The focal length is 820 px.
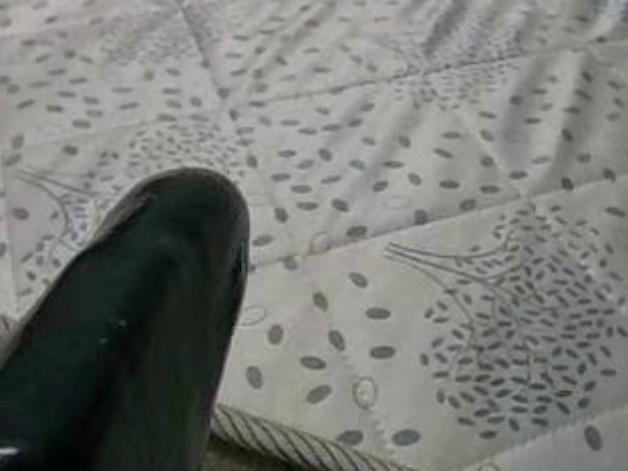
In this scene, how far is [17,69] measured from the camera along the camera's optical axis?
421 mm

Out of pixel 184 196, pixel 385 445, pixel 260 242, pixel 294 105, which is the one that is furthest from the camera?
pixel 294 105

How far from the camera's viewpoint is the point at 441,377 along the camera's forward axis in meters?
0.28

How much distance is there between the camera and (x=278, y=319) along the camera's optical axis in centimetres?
29.9

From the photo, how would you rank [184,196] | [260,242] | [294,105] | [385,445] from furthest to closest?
[294,105], [260,242], [385,445], [184,196]

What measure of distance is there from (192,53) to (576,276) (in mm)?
232

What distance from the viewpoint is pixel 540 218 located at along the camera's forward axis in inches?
13.06

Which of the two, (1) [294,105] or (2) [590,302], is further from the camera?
(1) [294,105]

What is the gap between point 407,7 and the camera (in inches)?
18.16

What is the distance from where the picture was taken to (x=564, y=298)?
0.30 metres

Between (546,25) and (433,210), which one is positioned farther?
(546,25)

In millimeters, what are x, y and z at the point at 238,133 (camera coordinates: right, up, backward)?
(-34, 46, -378)

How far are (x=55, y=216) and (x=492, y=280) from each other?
0.572 feet

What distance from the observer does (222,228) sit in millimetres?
97

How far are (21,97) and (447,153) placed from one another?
20.3 cm

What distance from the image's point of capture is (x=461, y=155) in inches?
14.29

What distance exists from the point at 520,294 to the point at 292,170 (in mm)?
115

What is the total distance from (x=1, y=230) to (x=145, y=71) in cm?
11.8

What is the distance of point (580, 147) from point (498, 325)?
11.8 cm

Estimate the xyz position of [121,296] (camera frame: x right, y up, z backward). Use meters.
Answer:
(-0.016, -0.005, -0.072)

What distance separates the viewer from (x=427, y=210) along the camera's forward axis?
33.6 cm

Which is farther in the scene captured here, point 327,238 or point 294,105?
point 294,105

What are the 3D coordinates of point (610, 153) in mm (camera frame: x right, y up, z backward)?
(136, 37, -361)
